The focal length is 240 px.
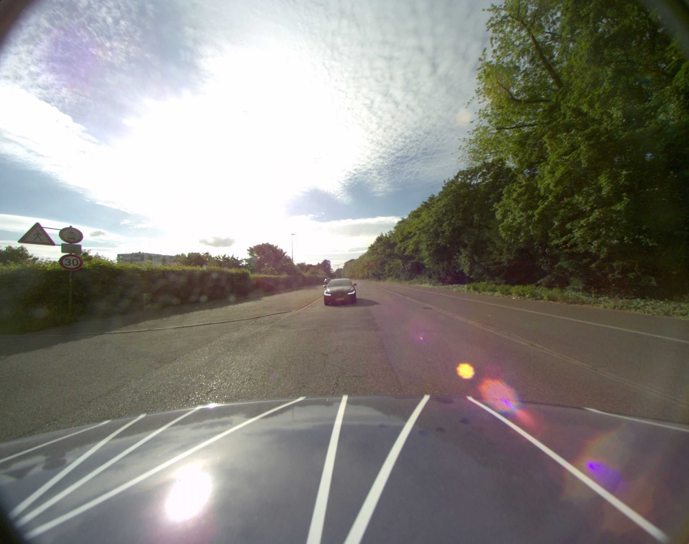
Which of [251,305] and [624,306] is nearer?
[624,306]

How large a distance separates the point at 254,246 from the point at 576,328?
2076 inches

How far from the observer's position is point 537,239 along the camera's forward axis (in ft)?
35.6

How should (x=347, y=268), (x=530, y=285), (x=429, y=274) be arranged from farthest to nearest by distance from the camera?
(x=347, y=268)
(x=429, y=274)
(x=530, y=285)

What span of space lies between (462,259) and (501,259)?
5.51 meters

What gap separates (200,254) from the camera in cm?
5766

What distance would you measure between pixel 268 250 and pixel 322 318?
46.3 meters

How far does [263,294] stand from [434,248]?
58.3ft

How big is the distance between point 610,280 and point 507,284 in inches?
279

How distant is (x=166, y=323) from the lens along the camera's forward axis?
29.6 feet

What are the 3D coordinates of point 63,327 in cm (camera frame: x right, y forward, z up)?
(-974, 834, -181)

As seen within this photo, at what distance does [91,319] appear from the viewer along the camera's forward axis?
9205mm

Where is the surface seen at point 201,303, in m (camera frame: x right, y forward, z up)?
(-9.19, 15.38, -1.84)

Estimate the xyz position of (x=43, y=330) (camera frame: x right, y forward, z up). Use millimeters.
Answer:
(-9773, 7822, -1807)

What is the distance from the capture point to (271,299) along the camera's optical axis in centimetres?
2012

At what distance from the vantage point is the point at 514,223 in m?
10.8

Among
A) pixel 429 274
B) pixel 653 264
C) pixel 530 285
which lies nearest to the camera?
pixel 653 264

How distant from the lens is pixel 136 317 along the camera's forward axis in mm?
10522

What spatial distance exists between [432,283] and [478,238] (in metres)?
11.0

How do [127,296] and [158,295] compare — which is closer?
[127,296]

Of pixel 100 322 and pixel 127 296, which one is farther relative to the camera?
pixel 127 296

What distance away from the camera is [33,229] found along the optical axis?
8.05 metres

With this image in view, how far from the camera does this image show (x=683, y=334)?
5.82 metres
